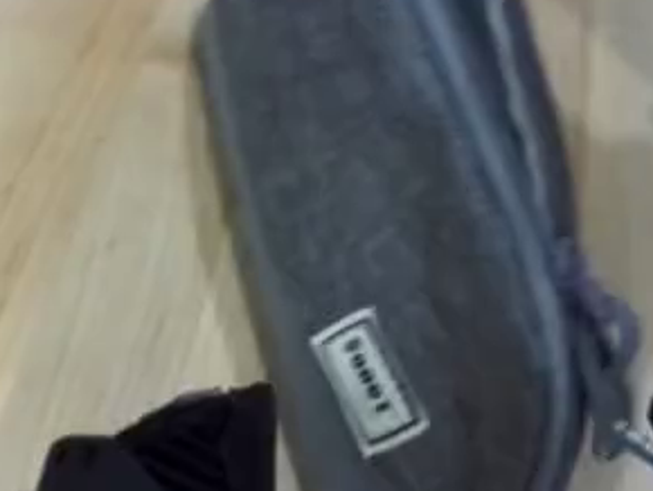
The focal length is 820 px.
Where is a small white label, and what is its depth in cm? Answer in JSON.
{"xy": [383, 411], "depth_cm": 21.8}
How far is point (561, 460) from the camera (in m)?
0.19
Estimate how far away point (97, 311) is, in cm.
25.5
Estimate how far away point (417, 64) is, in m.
0.21
